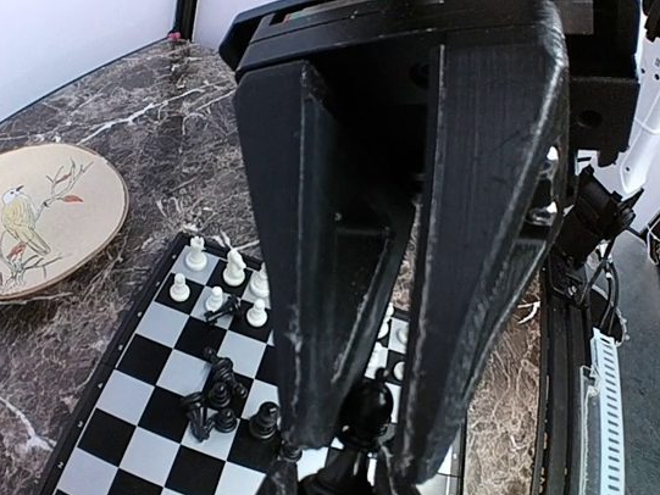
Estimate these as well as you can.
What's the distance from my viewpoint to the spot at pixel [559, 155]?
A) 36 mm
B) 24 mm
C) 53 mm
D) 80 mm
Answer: D)
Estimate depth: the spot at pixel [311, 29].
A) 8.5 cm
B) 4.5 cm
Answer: A)
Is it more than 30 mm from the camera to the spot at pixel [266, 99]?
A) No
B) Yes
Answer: B)
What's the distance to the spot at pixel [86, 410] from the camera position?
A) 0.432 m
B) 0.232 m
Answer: B)
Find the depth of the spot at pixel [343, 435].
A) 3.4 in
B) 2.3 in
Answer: A)
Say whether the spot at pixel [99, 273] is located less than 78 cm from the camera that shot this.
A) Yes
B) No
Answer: A)
